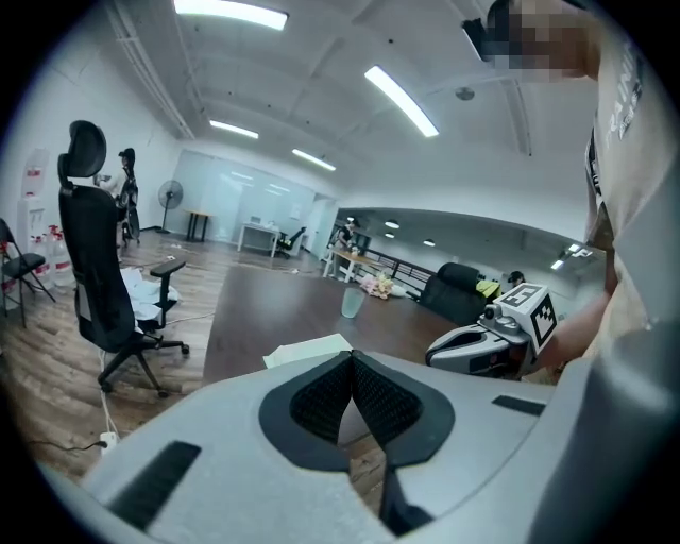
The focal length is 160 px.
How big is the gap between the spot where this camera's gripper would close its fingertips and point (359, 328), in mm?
462

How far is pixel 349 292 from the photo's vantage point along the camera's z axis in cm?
61.2

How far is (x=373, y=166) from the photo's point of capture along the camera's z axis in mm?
4157

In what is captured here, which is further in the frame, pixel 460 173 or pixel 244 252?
pixel 244 252

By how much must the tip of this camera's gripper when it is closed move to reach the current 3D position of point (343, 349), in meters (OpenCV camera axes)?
(-0.010, 0.117, 0.223)

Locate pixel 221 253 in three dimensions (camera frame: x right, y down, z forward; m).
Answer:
(-2.779, -0.412, 3.099)

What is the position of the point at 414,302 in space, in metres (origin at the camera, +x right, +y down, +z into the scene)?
(0.544, 0.239, 1.179)

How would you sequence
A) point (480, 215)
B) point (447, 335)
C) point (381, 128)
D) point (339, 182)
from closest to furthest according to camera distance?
point (447, 335)
point (480, 215)
point (381, 128)
point (339, 182)

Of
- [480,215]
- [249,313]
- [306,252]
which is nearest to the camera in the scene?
[249,313]

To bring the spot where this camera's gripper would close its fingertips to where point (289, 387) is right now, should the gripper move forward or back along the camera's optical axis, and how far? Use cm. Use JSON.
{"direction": "back", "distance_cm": 5.0}

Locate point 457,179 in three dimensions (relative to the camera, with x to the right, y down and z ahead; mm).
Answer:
(2050, -1692, 2337)

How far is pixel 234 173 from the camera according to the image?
141.16 inches

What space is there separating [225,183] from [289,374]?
542.9 cm

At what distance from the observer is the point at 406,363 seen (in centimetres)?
8.5

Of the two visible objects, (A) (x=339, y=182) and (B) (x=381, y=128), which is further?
(A) (x=339, y=182)

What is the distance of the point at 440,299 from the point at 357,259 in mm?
2152

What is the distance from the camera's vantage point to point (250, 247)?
440.1cm

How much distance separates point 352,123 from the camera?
9.302ft

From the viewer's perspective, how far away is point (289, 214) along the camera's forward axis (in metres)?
4.784

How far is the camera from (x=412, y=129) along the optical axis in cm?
242.3

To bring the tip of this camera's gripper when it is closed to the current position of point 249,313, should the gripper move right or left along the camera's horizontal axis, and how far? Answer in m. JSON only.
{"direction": "left", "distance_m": 0.278}

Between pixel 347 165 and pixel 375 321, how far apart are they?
5.319 m

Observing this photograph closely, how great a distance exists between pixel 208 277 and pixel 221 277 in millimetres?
194

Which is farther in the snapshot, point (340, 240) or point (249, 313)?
point (340, 240)

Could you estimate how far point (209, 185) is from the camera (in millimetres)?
3346

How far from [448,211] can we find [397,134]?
79.14 inches

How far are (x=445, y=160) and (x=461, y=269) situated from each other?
281.8cm
